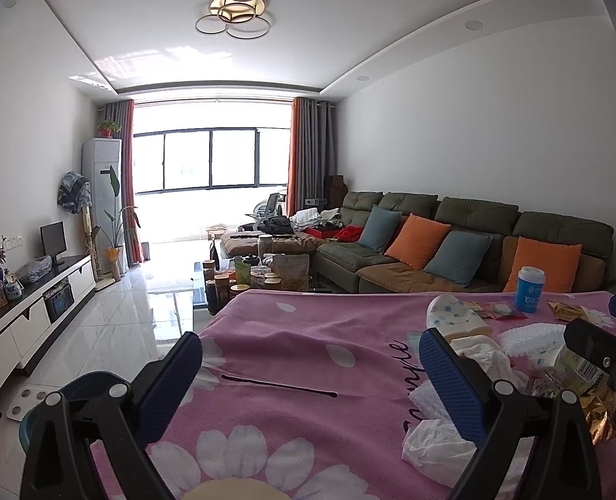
**Tell me how far into the scene the pink floral tablecloth seen at (307, 368) sits, measured from the camera. Reply in plain English.**
Relative to the camera, the pink floral tablecloth seen at (307, 368) sits at a depth of 0.28m.

**Which has more distance from the camera: the spot at (199, 241) or the spot at (176, 62)? Reply in plain English.**
For the spot at (176, 62) versus the spot at (199, 241), the deeper object is the spot at (199, 241).

**How much farther from the camera is the spot at (81, 227) than the spot at (429, 334)? Reply in plain English.**
The front-to-back separation from the spot at (429, 334) back to the spot at (81, 227) is 2.19m.

**How far is the spot at (214, 339) from where the picture was taken? Reply in plain English.**
Along the camera's viewing axis, the spot at (214, 339) is 0.30m out.

